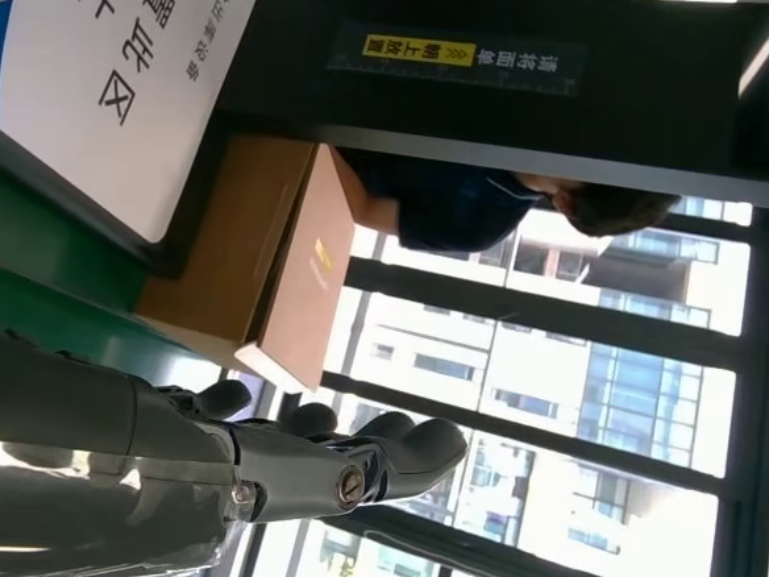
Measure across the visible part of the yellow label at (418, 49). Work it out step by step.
True span ≈ 9.0 cm
Edges: (365, 45), (474, 55)
Span in the image = sqrt((474 - 365)^2 + (55 - 45)^2) = 109 px
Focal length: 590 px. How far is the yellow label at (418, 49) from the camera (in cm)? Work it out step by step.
Depth = focal length * true span / span in the image = 590 * 9.0 / 109 = 48.7 cm
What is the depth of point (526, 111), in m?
0.439
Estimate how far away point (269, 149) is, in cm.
54.0
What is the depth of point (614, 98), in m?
0.421
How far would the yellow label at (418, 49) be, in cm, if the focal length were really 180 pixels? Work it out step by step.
Depth = focal length * true span / span in the image = 180 * 9.0 / 109 = 14.9 cm
